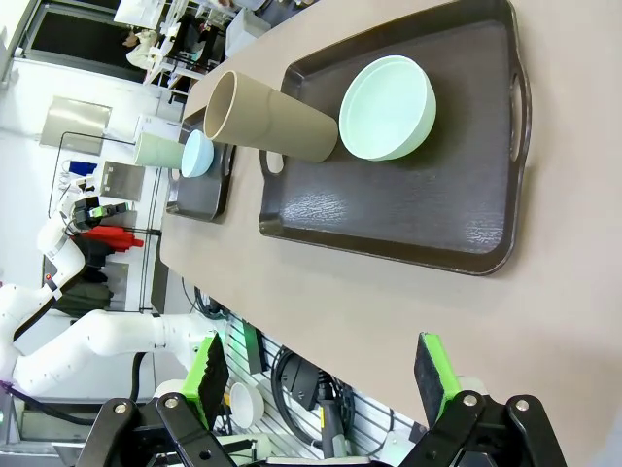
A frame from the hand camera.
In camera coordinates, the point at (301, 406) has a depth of 68.3 centimetres.
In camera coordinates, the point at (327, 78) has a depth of 49.4 centimetres.
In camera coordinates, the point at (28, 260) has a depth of 312.7 centimetres.
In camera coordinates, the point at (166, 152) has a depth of 82.6 centimetres.
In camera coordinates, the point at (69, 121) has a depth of 323.1 centimetres.
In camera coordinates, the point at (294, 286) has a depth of 50.6 centimetres.
